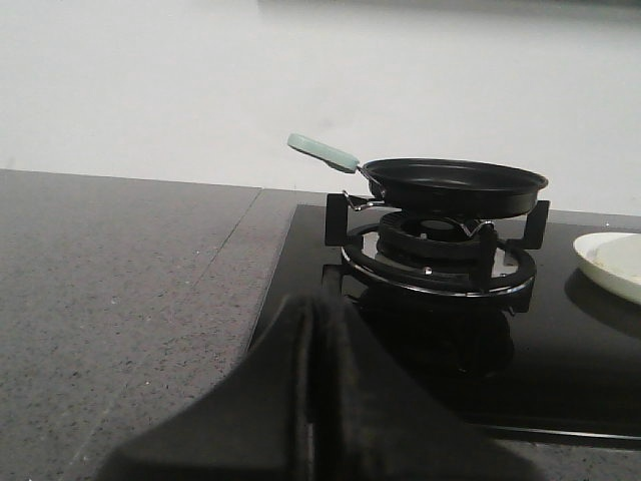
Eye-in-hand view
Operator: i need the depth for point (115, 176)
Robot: 76.2 cm
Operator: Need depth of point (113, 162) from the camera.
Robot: 75.3 cm
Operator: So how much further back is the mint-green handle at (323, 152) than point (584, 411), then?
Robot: 9.7 cm
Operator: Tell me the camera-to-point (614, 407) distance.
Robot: 27.4 cm
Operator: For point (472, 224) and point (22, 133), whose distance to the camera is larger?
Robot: point (22, 133)
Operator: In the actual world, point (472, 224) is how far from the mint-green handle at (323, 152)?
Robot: 14.2 cm
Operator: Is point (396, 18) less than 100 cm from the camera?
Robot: yes
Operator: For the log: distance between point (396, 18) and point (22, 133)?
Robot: 57.4 cm
